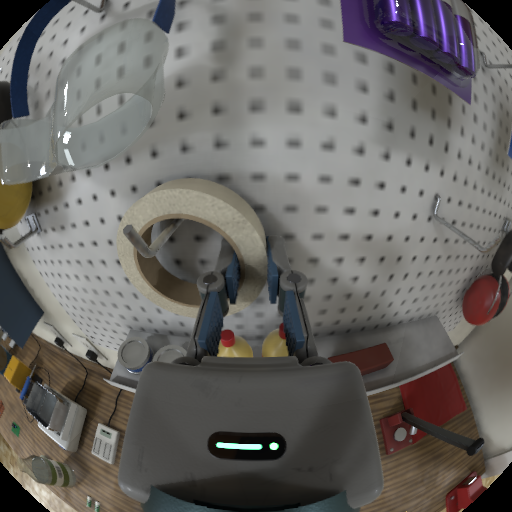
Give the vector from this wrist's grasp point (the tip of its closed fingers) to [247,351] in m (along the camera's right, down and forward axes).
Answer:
(-0.005, 0.077, 0.018)

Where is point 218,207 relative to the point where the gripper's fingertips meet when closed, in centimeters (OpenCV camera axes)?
(-1.8, -3.0, -3.2)

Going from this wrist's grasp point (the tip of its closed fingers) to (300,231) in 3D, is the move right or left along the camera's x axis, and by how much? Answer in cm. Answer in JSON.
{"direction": "right", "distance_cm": 3.9}

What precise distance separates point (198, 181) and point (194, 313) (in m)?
0.106

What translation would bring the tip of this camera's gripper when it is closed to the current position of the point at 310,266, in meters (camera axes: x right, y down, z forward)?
(0.053, 0.006, 0.044)

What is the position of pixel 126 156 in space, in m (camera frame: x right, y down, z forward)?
(-0.102, -0.079, 0.119)

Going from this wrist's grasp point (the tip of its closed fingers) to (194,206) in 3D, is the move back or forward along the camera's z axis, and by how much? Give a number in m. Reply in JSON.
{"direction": "back", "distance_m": 0.032}

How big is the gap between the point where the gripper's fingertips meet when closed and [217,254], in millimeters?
49

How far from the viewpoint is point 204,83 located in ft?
0.306

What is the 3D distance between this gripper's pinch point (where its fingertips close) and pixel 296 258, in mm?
55

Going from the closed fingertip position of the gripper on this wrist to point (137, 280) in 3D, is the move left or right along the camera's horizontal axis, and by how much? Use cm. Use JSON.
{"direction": "left", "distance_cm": 9.2}

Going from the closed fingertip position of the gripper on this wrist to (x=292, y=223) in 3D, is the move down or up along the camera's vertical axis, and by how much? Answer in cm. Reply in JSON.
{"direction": "up", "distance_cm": 3.0}

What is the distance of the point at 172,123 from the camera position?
10.9cm

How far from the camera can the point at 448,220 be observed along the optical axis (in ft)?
0.475

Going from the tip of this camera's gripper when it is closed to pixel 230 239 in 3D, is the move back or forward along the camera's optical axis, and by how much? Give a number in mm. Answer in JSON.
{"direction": "back", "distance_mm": 20}

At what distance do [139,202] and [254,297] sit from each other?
4.05 inches

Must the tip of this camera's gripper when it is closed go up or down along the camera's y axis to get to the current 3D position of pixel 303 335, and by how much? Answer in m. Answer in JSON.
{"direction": "down", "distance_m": 0.028}

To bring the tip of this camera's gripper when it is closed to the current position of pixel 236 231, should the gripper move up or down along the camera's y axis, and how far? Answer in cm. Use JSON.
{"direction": "up", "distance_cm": 1.8}

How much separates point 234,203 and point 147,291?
0.336 ft

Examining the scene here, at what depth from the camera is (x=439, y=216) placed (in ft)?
0.470
